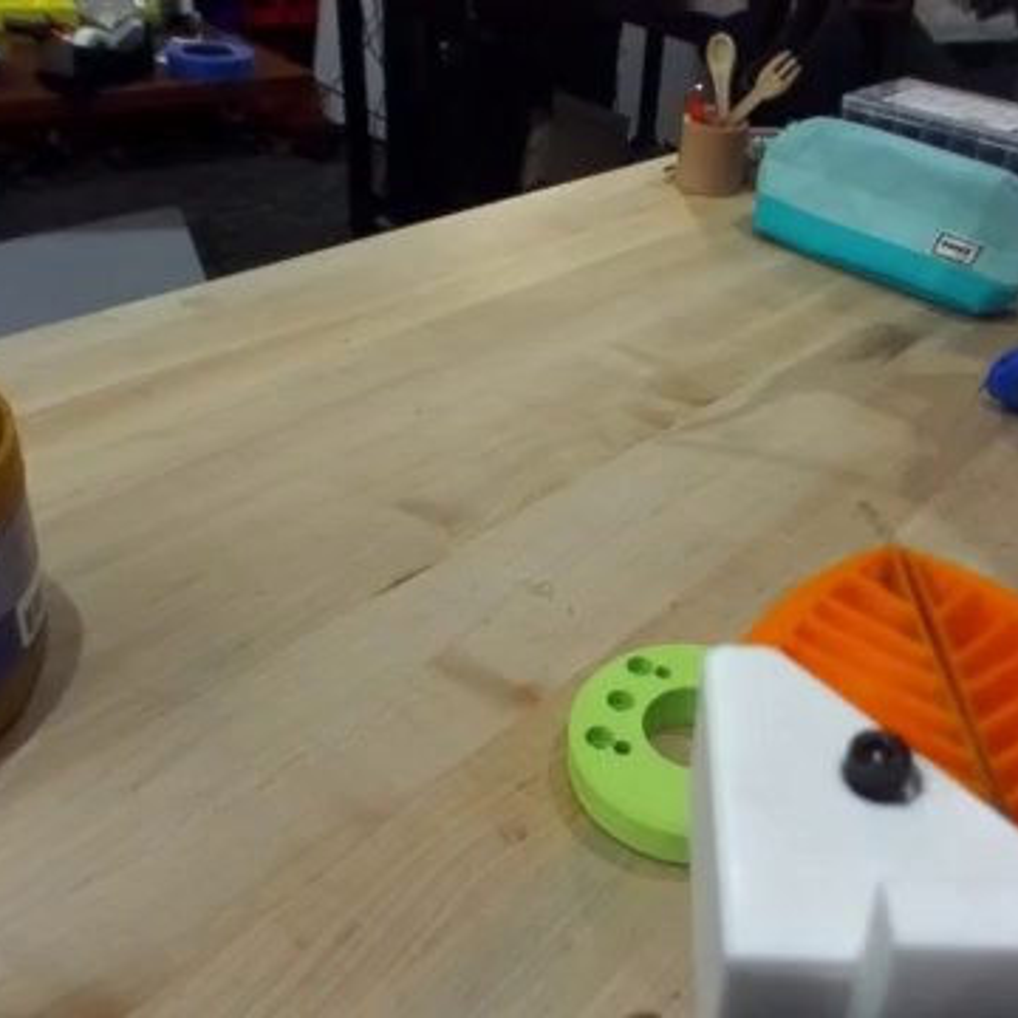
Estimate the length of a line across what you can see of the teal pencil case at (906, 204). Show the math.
Actual size ≈ 9.5 cm
Edge pixels: (881, 281), (926, 144)
Size in the image = √((926 - 881)² + (281 - 144)²) = 144 px
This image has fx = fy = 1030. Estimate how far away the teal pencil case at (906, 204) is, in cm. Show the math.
Distance from the camera = focal length · actual size / size in the image = 1030 · 9.5 / 144 = 68.0 cm
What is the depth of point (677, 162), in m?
0.86
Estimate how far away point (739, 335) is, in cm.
63.2
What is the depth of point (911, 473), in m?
0.53
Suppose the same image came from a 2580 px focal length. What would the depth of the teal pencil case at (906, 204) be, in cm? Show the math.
Distance from the camera = focal length · actual size / size in the image = 2580 · 9.5 / 144 = 170.2 cm
